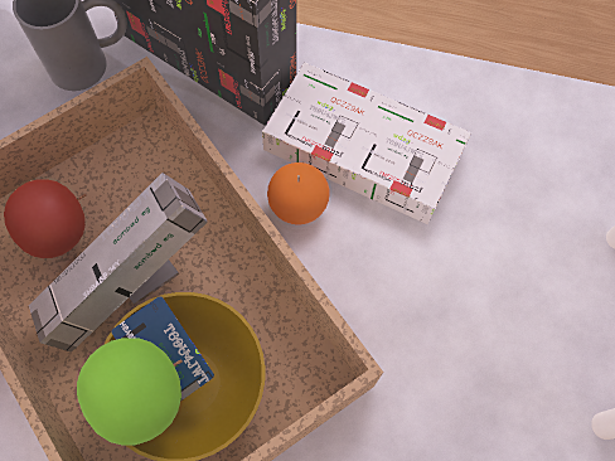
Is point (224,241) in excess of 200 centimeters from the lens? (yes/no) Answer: no
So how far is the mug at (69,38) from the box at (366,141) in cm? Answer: 31.1 centimeters
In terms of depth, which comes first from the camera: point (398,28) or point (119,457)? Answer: point (119,457)
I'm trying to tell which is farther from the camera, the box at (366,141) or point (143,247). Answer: the box at (366,141)
